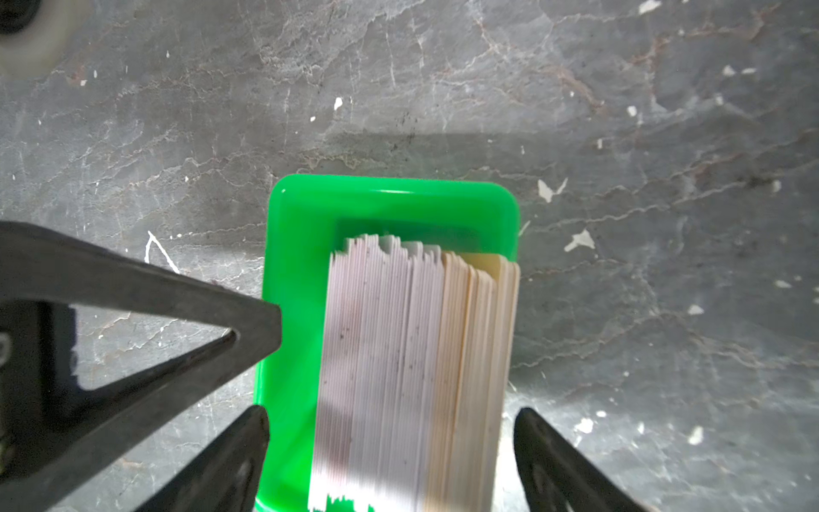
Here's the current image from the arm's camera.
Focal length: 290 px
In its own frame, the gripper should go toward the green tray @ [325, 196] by 2.5 cm to the left and 5.6 cm up.
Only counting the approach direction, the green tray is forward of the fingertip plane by 5.3 cm.
